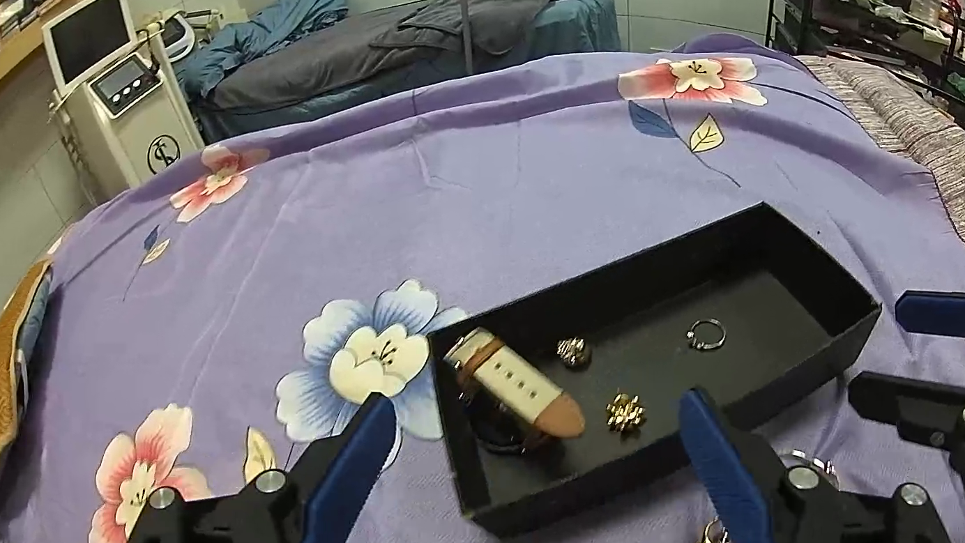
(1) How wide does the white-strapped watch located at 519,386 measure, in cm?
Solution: 1.8 centimeters.
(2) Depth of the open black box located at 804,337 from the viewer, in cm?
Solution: 19.4 centimeters.
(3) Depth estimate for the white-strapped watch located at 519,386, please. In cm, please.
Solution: 15.3 centimeters.
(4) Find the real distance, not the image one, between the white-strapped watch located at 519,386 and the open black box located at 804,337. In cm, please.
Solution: 15.5 centimeters.
